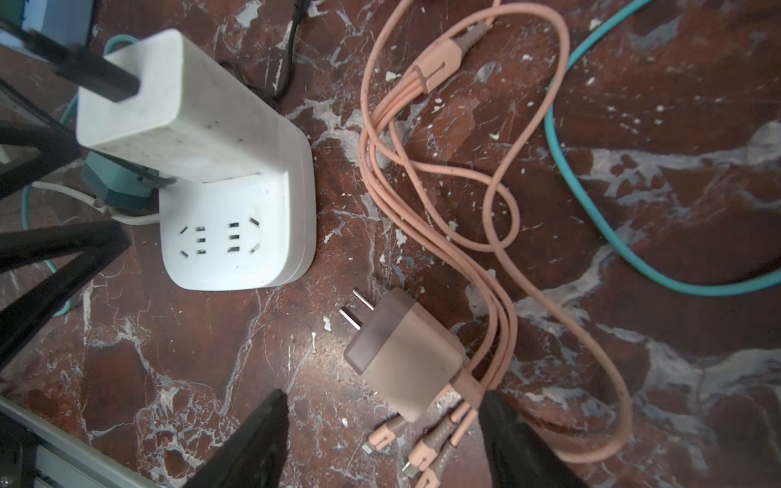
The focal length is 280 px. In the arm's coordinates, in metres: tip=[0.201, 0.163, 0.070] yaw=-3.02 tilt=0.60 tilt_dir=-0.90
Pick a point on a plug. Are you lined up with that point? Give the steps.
Plug: pixel (405, 354)
Going straight down, the gripper lands at: (403, 364)
Error right in the image ~ 0.001 m
Error up in the image ~ 0.005 m
Image right, in the arm's axes = (cos(yaw), sin(yaw)) = (cos(-3.02), sin(-3.02)) = (-0.993, -0.121)
Image up, in the arm's axes = (-sin(yaw), cos(yaw)) = (0.121, -0.993)
Move = error right * image right + error up * image up = 0.001 * (-0.993, -0.121) + 0.005 * (0.121, -0.993) = (0.000, -0.005) m
New position = tip + move = (0.201, 0.163) + (0.000, -0.005) = (0.201, 0.158) m
Length of the move = sqrt(0.000**2 + (-0.005)**2) = 0.005 m
Lined up (within 0.02 m)? 0.005 < 0.02, so yes
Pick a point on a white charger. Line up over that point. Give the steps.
White charger: pixel (196, 127)
Going straight down, the gripper lands at: (403, 364)
Error right in the image ~ -0.059 m
Error up in the image ~ 0.091 m
Image right, in the arm's axes = (cos(yaw), sin(yaw)) = (cos(-3.02), sin(-3.02)) = (-0.993, -0.121)
Image up, in the arm's axes = (-sin(yaw), cos(yaw)) = (0.121, -0.993)
Move = error right * image right + error up * image up = -0.059 * (-0.993, -0.121) + 0.091 * (0.121, -0.993) = (0.070, -0.083) m
New position = tip + move = (0.201, 0.163) + (0.070, -0.083) = (0.271, 0.080) m
Length of the move = sqrt(0.070**2 + (-0.083)**2) = 0.109 m
Lined up before moving (within 0.02 m)? 0.109 >= 0.02, so no
